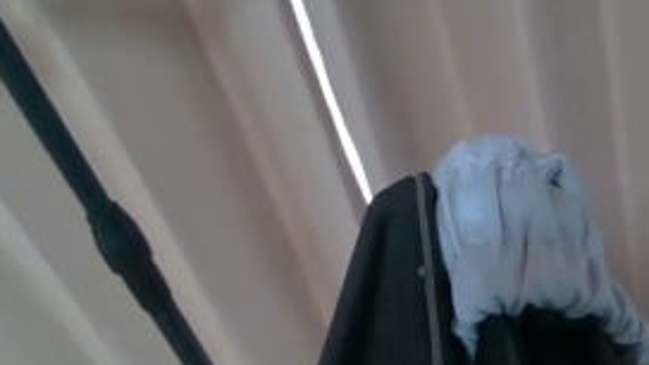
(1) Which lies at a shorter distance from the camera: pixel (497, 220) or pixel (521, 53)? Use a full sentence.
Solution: Weighing pixel (497, 220) against pixel (521, 53) for camera distance, the nearer is pixel (497, 220).
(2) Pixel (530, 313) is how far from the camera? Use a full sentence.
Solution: Pixel (530, 313) lies at roughly 95 mm from the camera.
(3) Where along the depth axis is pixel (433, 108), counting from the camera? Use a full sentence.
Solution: Pixel (433, 108) sits 828 mm from the camera.
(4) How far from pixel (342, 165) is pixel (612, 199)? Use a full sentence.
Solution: The straight-line distance between pixel (612, 199) and pixel (342, 165) is 317 mm.
